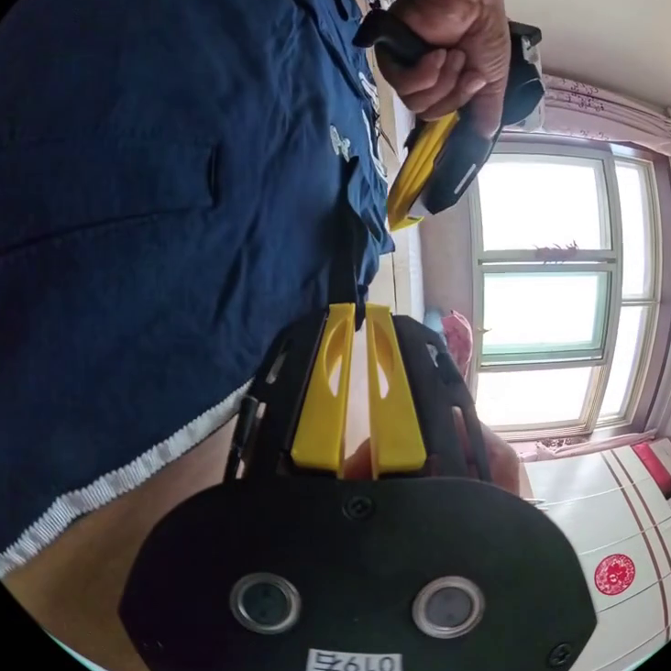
quick q: the spot at pixel (560, 260) under 88 centimetres from the cam?
Options: No | Yes
Answer: No
How far would I have to move to get from the spot at pixel (560, 260) to the spot at pixel (547, 367) in a straight line?
Options: 265 centimetres | 146 centimetres
Answer: 146 centimetres
Straight-line distance, the spot at pixel (539, 148) to the spot at pixel (576, 205)?
Options: 79 centimetres | 161 centimetres | 664 centimetres | 327 centimetres
Answer: 79 centimetres
